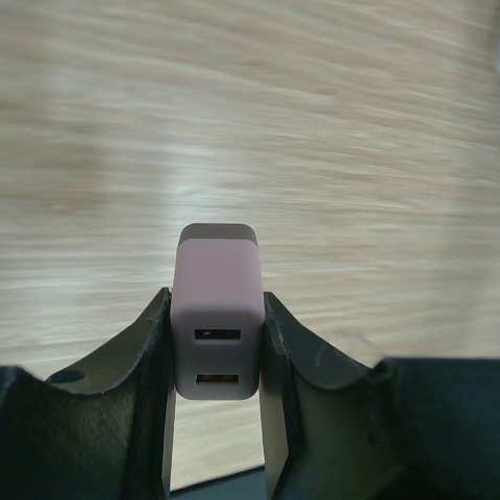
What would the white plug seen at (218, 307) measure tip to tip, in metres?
~0.056m
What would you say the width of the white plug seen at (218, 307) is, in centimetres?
~2.5cm
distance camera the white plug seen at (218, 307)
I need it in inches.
~4.3in
